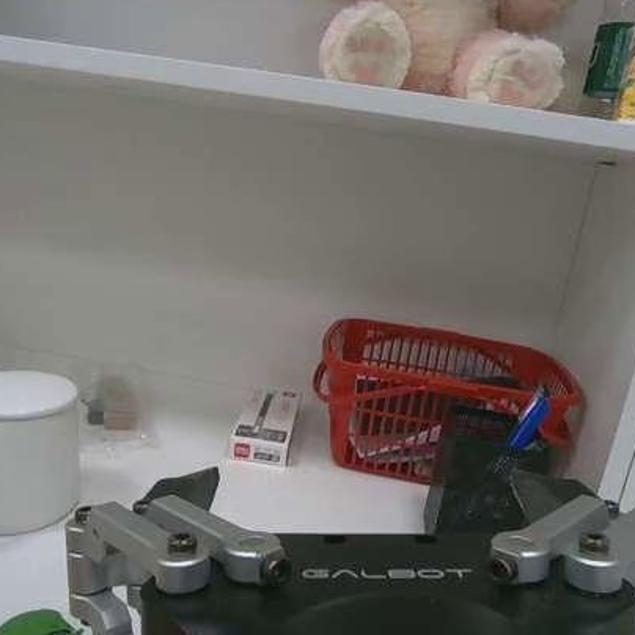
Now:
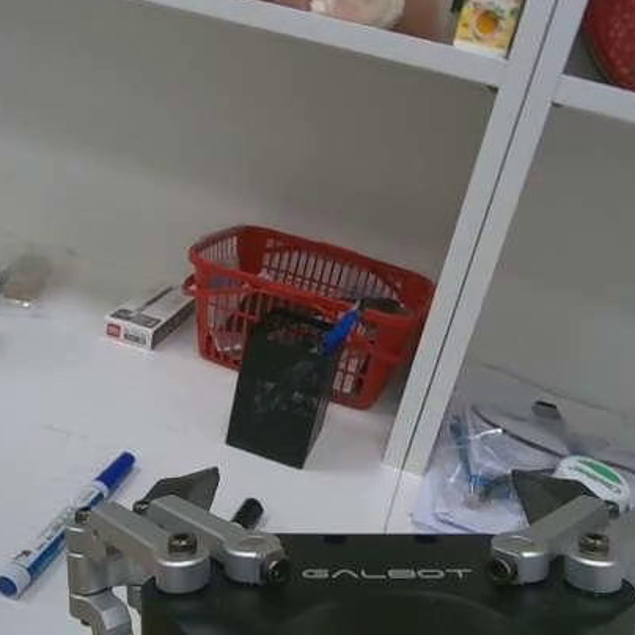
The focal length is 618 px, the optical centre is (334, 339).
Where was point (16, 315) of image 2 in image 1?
[131, 448]
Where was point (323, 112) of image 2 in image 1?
[416, 197]
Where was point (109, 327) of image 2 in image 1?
[236, 448]
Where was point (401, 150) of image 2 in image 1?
[500, 227]
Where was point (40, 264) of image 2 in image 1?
[122, 387]
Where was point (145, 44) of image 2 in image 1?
[221, 146]
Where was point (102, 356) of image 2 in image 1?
[243, 481]
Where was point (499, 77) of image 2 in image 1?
out of view
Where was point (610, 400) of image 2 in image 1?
out of view
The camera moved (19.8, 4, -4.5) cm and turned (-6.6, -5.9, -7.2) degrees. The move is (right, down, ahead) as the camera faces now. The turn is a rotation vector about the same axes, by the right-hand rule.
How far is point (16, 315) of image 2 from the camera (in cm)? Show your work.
Same point in image 1: (131, 448)
Lens distortion: small
With the camera's turn undone = (131, 448) rotated by (6.6, 5.9, 7.2) degrees = (194, 353)
Shift in x = 194 - 16 = 178 px
Pixels from centre = 194 - 334 = -140 px
Depth = (focal length × move right - pixels from centre × move ahead) / shift = (618 × 19.8 - (-140) × (-4.5)) / 178 = (12236.4 - 630) / 178 = 11606.4 / 178 = 65.2 cm
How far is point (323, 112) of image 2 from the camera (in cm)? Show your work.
Same point in image 1: (416, 197)
Lens distortion: small
With the camera's turn undone = (416, 197) rotated by (6.6, 5.9, 7.2) degrees = (509, 132)
Shift in x = 509 - 323 = 186 px
Pixels from centre = 509 - 334 = 175 px
Depth = (focal length × move right - pixels from centre × move ahead) / shift = (618 × 19.8 - 175 × (-4.5)) / 186 = (12236.4 - (-787.5)) / 186 = 13023.9 / 186 = 70.0 cm
